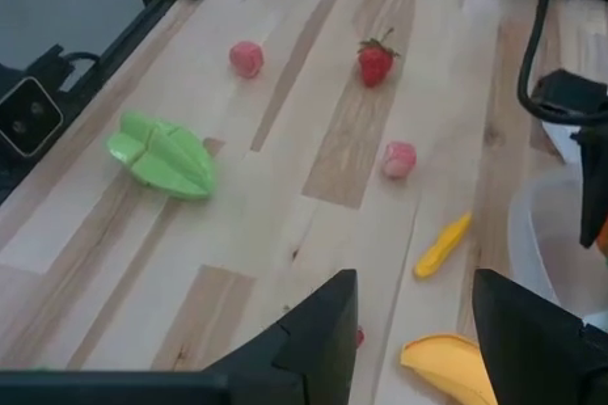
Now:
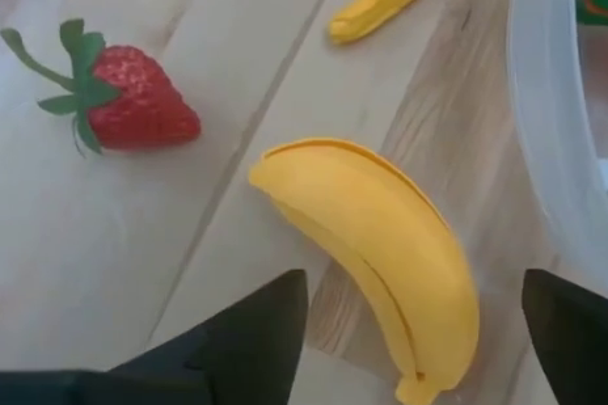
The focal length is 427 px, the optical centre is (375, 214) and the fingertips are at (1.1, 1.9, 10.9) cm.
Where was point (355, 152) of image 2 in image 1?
[455, 339]
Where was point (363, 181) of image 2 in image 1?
[463, 353]
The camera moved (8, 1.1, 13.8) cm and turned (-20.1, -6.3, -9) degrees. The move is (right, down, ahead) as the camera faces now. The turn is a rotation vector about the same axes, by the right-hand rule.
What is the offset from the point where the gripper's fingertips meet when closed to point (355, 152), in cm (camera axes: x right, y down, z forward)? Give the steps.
Match in image 1: (455, 339)
Lens distortion: small
Corrected for the turn = (455, 339) rotated by (20.1, 6.3, 9) degrees = (492, 202)
Shift in x = 492 - 355 = 137 px
Pixels from centre = 492 - 375 = 117 px
Depth = (focal length · move right - pixels from centre · move ahead) / shift = (427 · 8 - 117 · 13.8) / 137 = (3416 - 1614.6) / 137 = 1801.4 / 137 = 13.1 cm
Right of the camera = (x - centre x) · depth / focal length = (355 - 375) · 13.1 / 427 = -0.6 cm
Down from the camera = (y - centre y) · depth / focal length = (152 - 214) · 13.1 / 427 = -1.9 cm
Offset = (right, down, depth) - fingertips = (-0.6, -1.9, 13.1) - (1.1, 1.9, 10.9) = (-1.7, -3.8, 2.2) cm
Would the fingertips close on that exact spot? no
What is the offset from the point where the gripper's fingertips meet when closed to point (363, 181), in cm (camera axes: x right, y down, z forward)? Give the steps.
Match in image 1: (463, 353)
Lens distortion: small
Corrected for the turn = (463, 353) rotated by (20.1, 6.3, 9) degrees = (496, 216)
Shift in x = 496 - 363 = 133 px
Pixels from centre = 496 - 375 = 121 px
Depth = (focal length · move right - pixels from centre · move ahead) / shift = (427 · 8 - 121 · 13.8) / 133 = (3416 - 1669.8) / 133 = 1746.2 / 133 = 13.1 cm
Right of the camera = (x - centre x) · depth / focal length = (363 - 375) · 13.1 / 427 = -0.4 cm
Down from the camera = (y - centre y) · depth / focal length = (181 - 214) · 13.1 / 427 = -1.0 cm
Offset = (right, down, depth) - fingertips = (-0.4, -1.0, 13.1) - (1.1, 1.9, 10.9) = (-1.5, -2.9, 2.2) cm
Would the fingertips close on that exact spot? no
